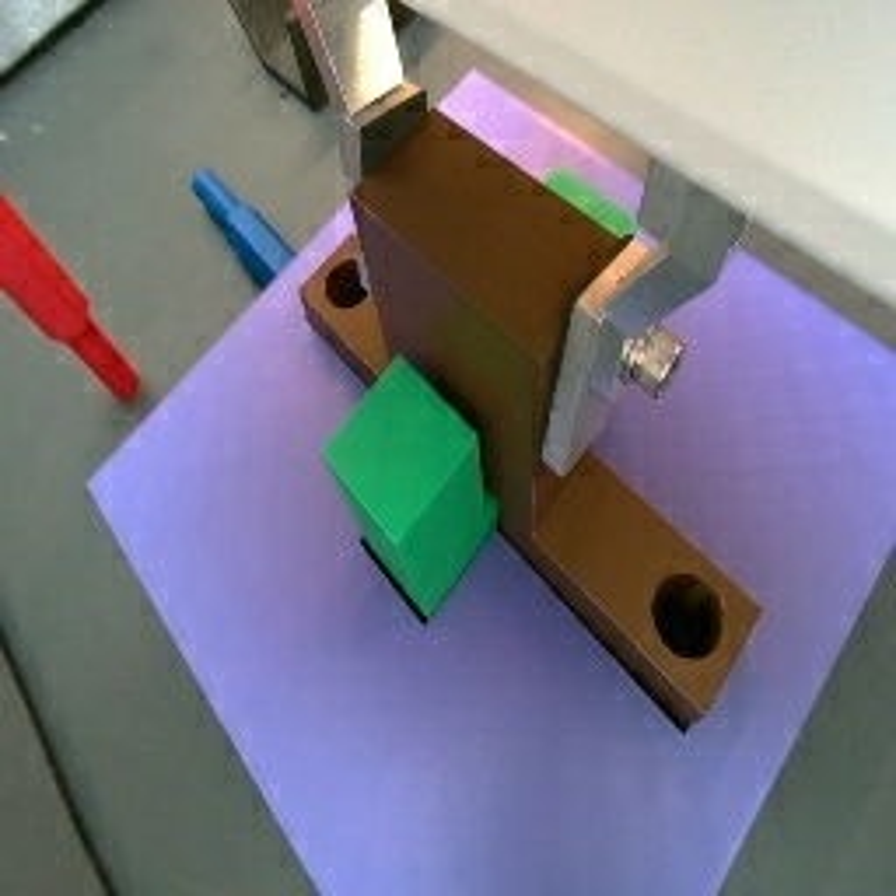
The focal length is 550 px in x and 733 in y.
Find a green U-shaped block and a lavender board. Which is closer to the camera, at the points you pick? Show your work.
Green U-shaped block: at (407, 463), depth ≈ 14.3 cm
Lavender board: at (491, 747), depth ≈ 16.7 cm
Compare the depths: 14.3 < 16.7
Answer: green U-shaped block
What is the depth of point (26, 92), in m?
0.416
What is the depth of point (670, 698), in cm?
16.3
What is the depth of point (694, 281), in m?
0.100
